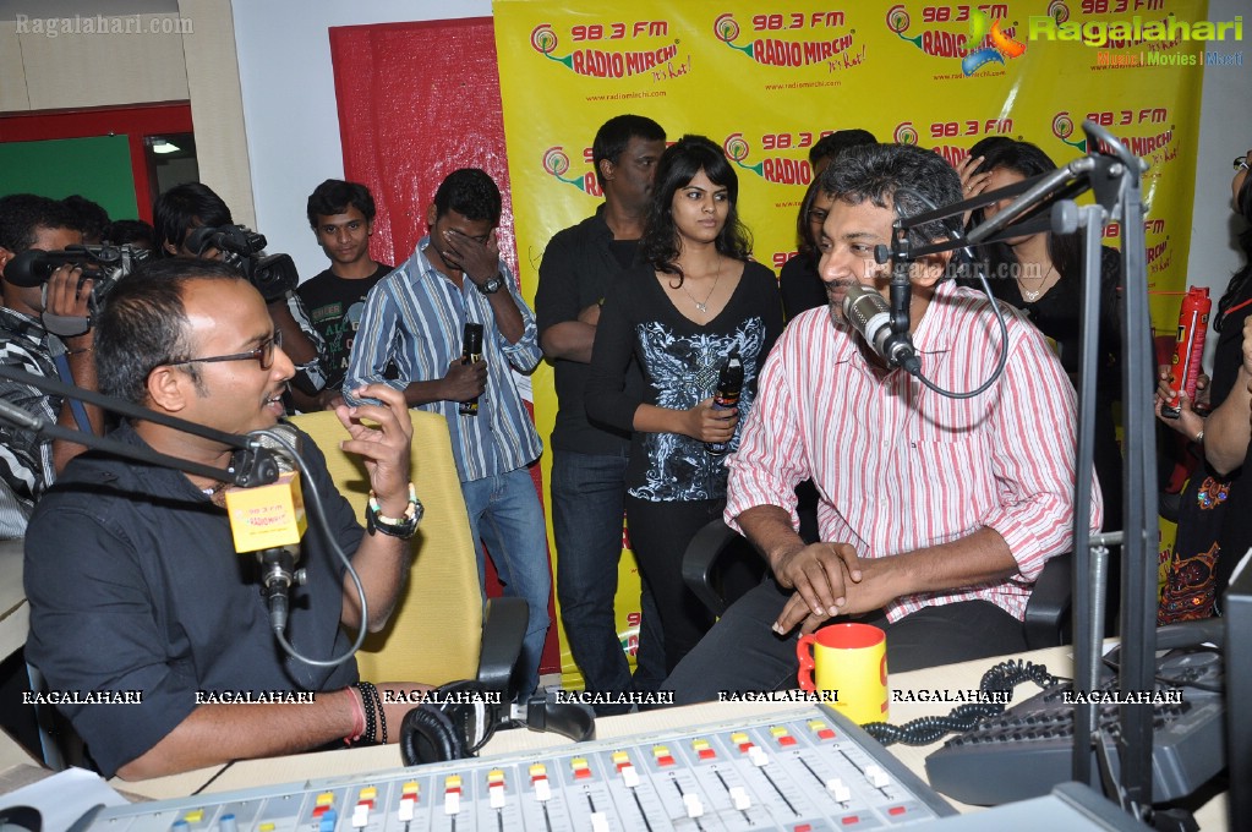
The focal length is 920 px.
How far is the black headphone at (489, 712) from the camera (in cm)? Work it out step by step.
Edges: (398, 742), (593, 713)
Real size across the line of sight ≈ 26.1 cm
Size in the image = √((593 − 398)² + (742 − 713)²) = 197 px
Distance = focal length × real size ÷ size in the image = 920 × 26.1 ÷ 197 = 121.9 cm
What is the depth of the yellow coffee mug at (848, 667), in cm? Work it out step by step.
Edges: (855, 622), (856, 724)
Real size across the line of sight ≈ 13.8 cm
Size in the image = √((856 − 855)² + (724 − 622)²) = 102 px
Distance = focal length × real size ÷ size in the image = 920 × 13.8 ÷ 102 = 124.5 cm
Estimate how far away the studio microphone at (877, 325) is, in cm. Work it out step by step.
Edges: (848, 290), (919, 373)
Real size across the line of sight ≈ 13.4 cm
Size in the image = √((919 − 848)² + (373 − 290)²) = 109 px
Distance = focal length × real size ÷ size in the image = 920 × 13.4 ÷ 109 = 113.1 cm
